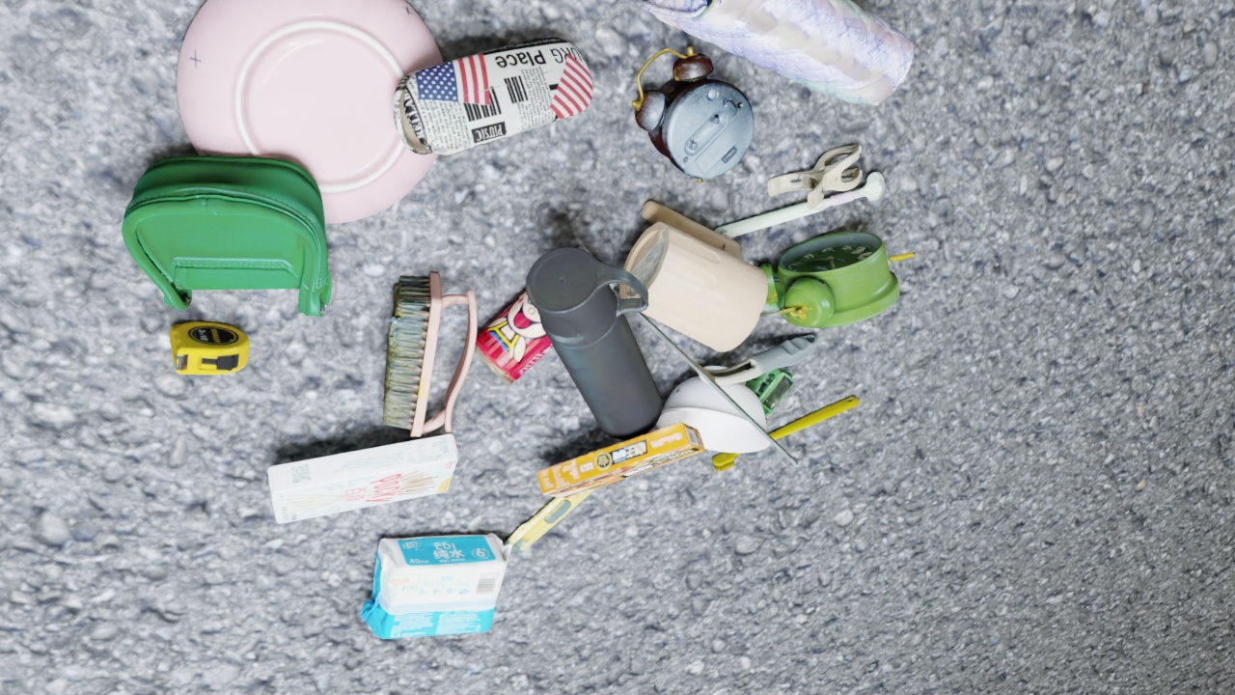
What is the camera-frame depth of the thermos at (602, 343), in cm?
76.5
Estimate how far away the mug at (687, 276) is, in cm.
78.9
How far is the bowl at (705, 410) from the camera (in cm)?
90.3
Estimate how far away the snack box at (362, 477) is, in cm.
78.7
